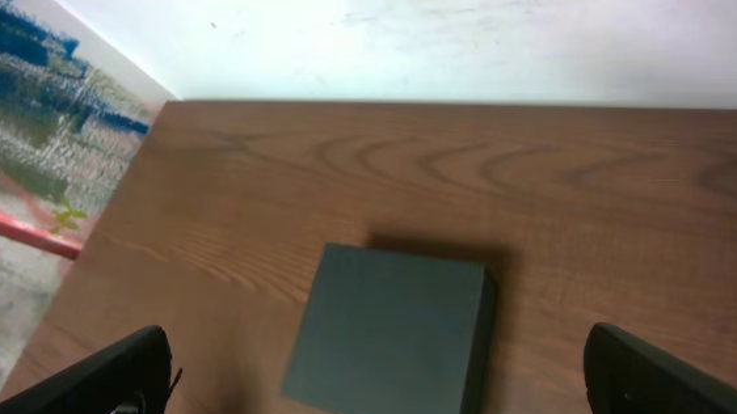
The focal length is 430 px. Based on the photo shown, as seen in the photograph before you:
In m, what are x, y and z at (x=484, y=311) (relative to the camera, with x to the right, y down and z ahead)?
(0.121, 0.109, 0.443)

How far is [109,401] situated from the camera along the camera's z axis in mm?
76

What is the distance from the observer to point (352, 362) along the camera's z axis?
17.90 inches

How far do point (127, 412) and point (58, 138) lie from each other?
1.013 m

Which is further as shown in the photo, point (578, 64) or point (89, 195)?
point (89, 195)

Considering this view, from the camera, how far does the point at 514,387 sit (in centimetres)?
45.2

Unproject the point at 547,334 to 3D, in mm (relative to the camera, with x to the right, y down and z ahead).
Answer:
(194, 139, 460)

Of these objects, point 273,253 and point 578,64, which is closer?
point 578,64

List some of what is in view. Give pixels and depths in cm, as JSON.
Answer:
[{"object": "white wall", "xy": [480, 28], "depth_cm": 53.7}, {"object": "box", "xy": [375, 395], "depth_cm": 43.0}]

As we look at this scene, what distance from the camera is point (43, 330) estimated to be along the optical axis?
856mm

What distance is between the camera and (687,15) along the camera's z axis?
42.7cm

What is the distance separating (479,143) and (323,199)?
0.255 m

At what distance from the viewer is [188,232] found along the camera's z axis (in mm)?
791

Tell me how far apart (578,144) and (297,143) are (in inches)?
18.05

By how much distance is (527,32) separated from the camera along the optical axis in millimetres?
517

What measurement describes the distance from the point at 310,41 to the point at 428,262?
42.4cm

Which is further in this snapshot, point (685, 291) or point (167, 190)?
point (167, 190)

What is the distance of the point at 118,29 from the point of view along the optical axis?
0.867m
